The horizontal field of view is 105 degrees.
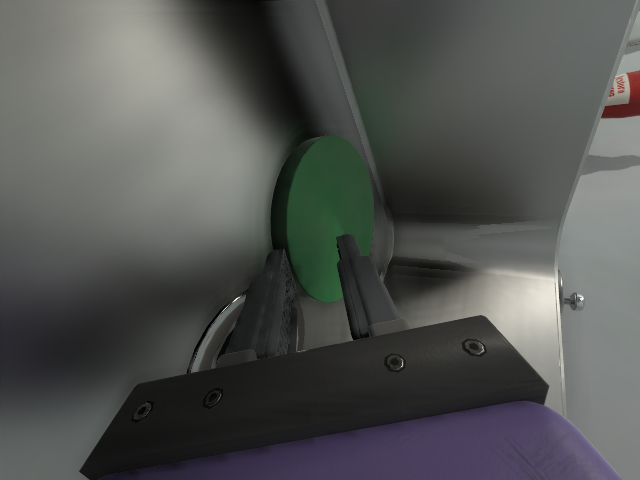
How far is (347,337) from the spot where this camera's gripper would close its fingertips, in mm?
138

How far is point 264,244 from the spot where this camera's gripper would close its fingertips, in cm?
3.3

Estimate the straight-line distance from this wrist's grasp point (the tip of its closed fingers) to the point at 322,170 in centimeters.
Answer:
6.6

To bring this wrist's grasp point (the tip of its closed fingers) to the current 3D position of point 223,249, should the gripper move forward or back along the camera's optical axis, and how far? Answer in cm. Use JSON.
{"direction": "back", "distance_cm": 2.2}

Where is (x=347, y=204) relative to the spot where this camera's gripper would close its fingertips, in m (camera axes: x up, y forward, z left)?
(0.043, 0.054, -0.026)

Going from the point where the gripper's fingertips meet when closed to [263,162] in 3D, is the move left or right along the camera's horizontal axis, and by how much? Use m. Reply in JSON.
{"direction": "left", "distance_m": 0.031}

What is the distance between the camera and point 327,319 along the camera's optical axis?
0.22 metres

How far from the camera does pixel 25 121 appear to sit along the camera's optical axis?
0.07 meters

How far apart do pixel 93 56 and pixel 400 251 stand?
0.32 meters

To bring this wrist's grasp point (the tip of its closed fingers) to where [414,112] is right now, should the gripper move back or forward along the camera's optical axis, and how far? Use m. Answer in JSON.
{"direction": "forward", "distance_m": 0.064}

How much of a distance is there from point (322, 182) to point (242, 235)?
0.227 feet

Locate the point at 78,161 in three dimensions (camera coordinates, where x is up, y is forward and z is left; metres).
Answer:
(0.026, 0.083, 0.081)

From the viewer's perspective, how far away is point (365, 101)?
8.83 inches

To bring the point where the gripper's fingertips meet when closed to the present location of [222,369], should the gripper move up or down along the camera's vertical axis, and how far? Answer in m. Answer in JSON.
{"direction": "down", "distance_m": 0.021}

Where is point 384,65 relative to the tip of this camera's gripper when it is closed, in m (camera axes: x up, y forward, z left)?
(0.153, 0.044, -0.054)

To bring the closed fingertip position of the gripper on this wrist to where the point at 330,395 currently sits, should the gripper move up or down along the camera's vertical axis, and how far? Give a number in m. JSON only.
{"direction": "down", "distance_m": 0.020}

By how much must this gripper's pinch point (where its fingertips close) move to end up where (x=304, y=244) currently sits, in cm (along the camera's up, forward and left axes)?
(1.1, 1.1, 0.7)

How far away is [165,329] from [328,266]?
111 millimetres

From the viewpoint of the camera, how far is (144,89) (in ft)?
0.32

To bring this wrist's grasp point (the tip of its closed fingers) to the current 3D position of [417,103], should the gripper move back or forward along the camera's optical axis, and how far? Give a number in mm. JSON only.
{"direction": "forward", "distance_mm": 57}
